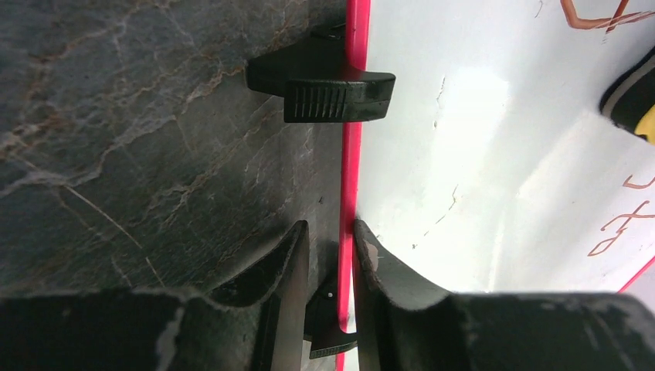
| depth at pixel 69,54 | 2.2 inches. |
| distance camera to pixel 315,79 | 3.3 inches. |
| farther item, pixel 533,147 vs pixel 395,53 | Pixel 533,147. |
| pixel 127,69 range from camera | 2.6 inches. |
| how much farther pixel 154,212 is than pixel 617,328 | 2.0 inches. |
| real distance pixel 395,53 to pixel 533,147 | 3.5 inches. |
